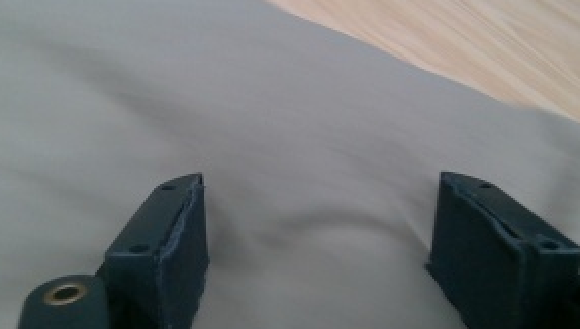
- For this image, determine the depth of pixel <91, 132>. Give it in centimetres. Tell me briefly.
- It's roughly 16.3 cm from the lens.
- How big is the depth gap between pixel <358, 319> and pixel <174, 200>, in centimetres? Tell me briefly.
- Approximately 3.2 cm.
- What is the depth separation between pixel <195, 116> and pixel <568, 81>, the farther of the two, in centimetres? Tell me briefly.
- Pixel <568, 81> is 5.0 cm farther back.
